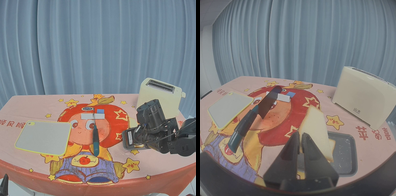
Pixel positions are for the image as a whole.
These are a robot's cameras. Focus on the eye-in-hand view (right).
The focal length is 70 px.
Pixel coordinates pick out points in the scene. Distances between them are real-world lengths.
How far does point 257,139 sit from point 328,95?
339 millimetres

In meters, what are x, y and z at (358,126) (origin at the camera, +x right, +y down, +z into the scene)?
(0.203, 0.099, 0.177)

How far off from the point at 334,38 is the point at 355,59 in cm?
36.5

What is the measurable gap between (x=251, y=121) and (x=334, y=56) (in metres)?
0.961

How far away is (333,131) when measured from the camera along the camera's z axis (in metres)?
0.176

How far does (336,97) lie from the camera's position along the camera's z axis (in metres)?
0.266

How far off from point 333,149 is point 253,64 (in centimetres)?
152.6

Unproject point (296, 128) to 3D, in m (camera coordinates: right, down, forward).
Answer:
(-0.004, 0.086, 0.190)

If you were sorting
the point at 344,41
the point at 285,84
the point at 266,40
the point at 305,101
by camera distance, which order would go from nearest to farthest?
the point at 305,101 < the point at 285,84 < the point at 344,41 < the point at 266,40

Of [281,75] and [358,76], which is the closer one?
[358,76]

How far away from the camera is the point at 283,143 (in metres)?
0.153

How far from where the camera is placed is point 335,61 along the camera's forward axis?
0.736 metres

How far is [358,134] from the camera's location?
156 millimetres

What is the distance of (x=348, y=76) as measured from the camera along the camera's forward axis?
198 mm

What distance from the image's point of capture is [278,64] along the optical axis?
98.2cm

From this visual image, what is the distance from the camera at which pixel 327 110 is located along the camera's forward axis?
0.814 feet
